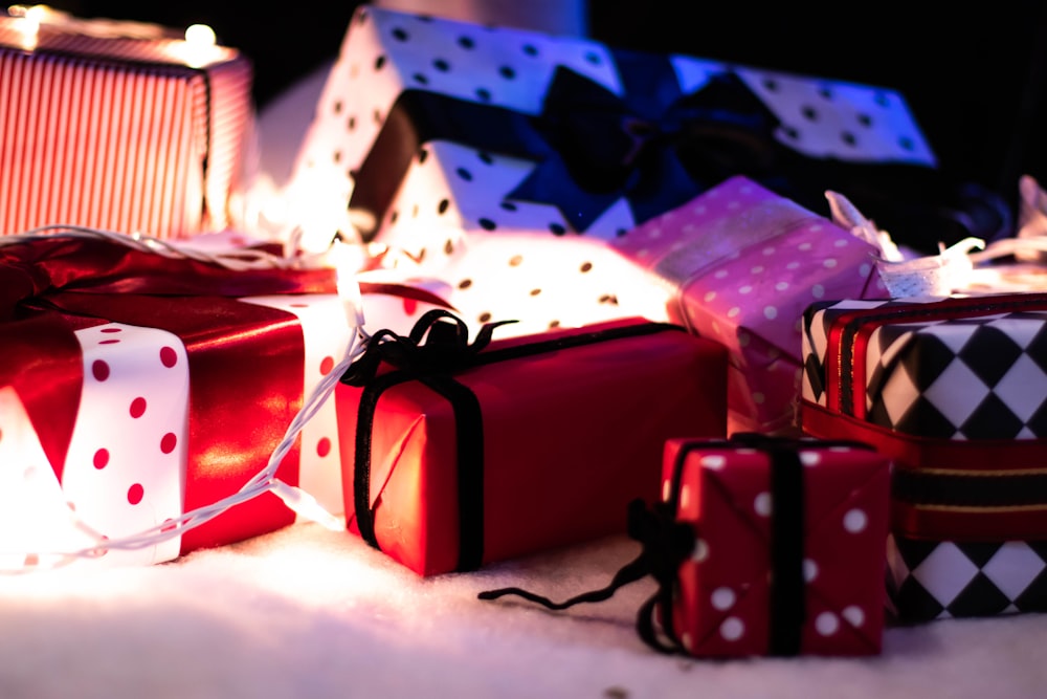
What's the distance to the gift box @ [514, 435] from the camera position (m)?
0.450 metres
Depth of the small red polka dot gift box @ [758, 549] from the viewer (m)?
0.394 metres
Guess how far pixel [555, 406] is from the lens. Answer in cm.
46.0 centimetres
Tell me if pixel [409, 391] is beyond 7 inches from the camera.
Yes
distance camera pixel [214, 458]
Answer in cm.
45.8 centimetres
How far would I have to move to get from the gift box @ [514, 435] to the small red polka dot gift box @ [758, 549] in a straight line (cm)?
8.9 centimetres
